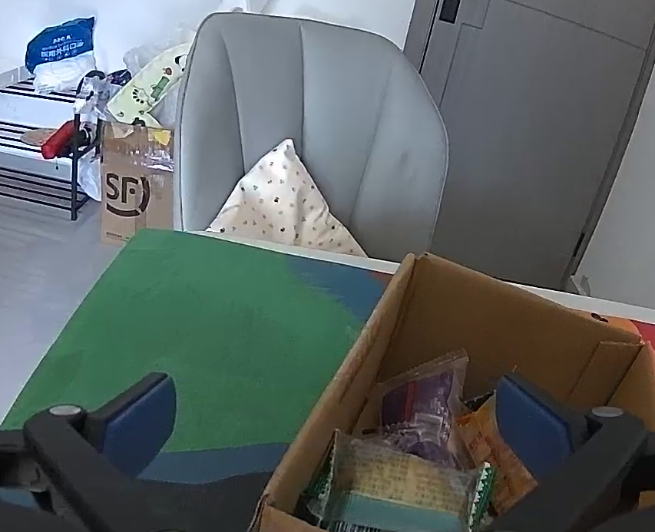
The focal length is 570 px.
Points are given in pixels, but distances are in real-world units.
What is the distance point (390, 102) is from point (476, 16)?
3.262 feet

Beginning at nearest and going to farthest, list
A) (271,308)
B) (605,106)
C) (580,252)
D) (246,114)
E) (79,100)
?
1. (271,308)
2. (246,114)
3. (79,100)
4. (605,106)
5. (580,252)

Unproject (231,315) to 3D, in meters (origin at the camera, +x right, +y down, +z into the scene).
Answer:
(-0.069, 0.036, 0.407)

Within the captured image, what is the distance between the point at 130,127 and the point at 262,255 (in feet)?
4.034

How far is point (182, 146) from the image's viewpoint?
0.703 metres

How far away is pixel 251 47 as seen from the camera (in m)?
0.784

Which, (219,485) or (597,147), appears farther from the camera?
(597,147)

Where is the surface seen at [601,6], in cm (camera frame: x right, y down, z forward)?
(90.9, -85.5, 160.3)

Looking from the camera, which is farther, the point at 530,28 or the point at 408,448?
the point at 530,28

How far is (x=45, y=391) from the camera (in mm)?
301

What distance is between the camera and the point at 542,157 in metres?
1.877

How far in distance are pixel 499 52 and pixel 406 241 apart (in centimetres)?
109.5

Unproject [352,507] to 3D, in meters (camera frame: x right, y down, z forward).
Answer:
(0.009, 0.093, 0.207)

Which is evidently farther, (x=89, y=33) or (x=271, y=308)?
(x=89, y=33)

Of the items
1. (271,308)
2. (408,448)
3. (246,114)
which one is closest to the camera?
(408,448)

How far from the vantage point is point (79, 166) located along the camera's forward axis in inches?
70.36

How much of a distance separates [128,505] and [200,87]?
0.713 metres

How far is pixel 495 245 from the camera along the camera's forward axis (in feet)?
6.729

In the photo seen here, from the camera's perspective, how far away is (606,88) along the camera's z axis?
5.702 ft

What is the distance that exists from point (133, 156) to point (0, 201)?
0.687m

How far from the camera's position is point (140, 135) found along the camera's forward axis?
1549mm

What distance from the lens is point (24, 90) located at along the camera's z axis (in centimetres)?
170.1

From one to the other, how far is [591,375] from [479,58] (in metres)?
1.628
